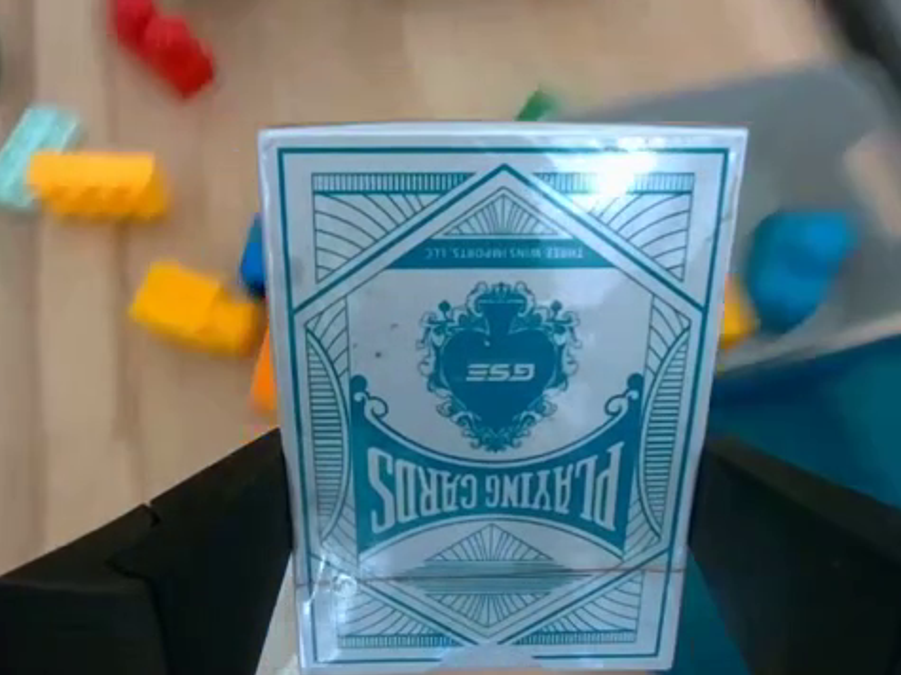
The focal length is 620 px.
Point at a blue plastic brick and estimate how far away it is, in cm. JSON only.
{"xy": [48, 126], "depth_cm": 35.6}
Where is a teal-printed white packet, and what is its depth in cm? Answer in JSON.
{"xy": [499, 253], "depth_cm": 8.4}
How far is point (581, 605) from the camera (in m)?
0.102
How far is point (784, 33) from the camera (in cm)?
42.8
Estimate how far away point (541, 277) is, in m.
0.085
